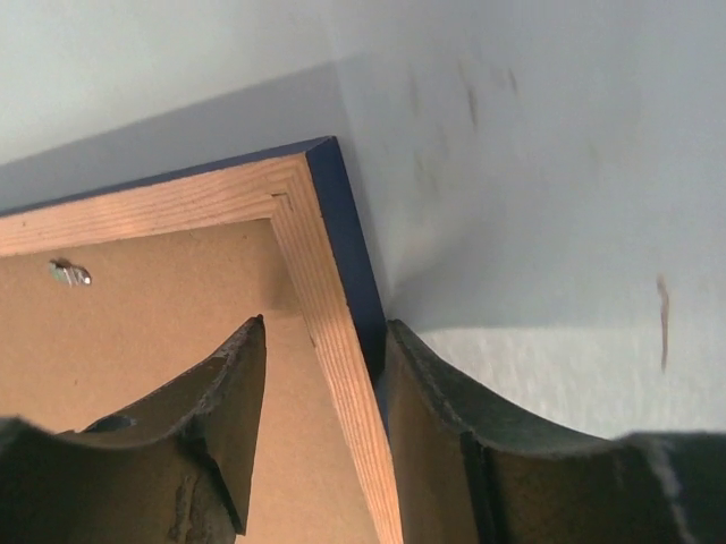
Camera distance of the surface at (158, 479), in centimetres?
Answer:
The camera is 5.3 cm from the surface at (158, 479).
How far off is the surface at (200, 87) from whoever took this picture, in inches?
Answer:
That's 5.3 in.
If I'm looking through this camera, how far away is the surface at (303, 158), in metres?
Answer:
I'd say 0.112 m.
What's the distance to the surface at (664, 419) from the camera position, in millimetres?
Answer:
Its depth is about 132 mm.
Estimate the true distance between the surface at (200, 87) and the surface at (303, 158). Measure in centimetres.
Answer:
roughly 4.8 cm
